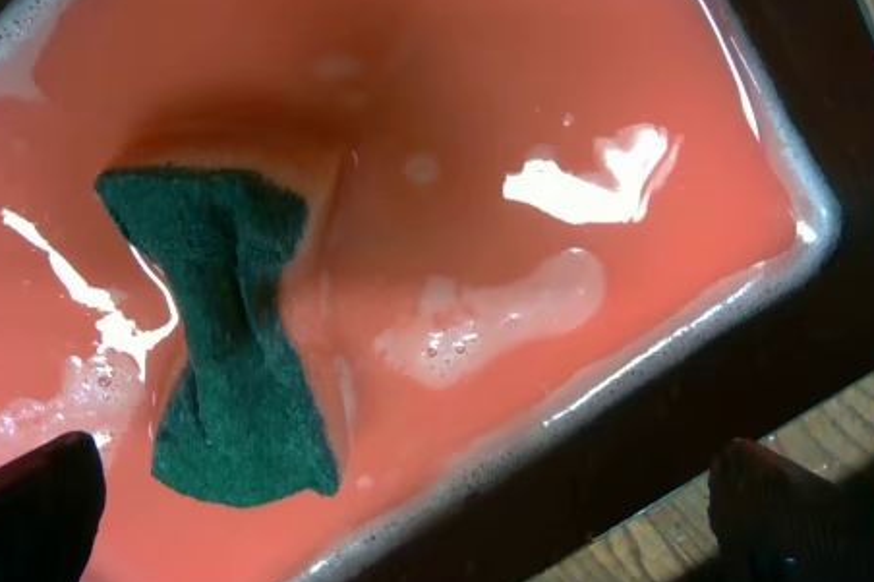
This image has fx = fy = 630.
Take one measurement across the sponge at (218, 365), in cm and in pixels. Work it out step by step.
True size ~ 9.1 cm
Edges: (217, 140), (219, 501)
Size in the image = sqrt((219 - 217)**2 + (501 - 140)**2) = 361 px
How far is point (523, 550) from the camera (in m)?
0.17
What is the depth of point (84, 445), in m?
0.09
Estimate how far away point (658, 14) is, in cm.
14.6
